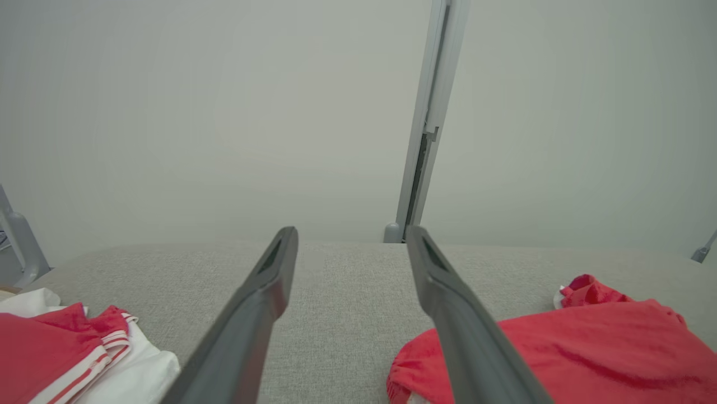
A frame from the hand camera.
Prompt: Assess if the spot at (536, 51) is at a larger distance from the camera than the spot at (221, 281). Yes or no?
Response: yes

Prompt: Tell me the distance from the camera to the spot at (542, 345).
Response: 197 millimetres

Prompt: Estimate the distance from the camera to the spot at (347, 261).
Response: 378 millimetres

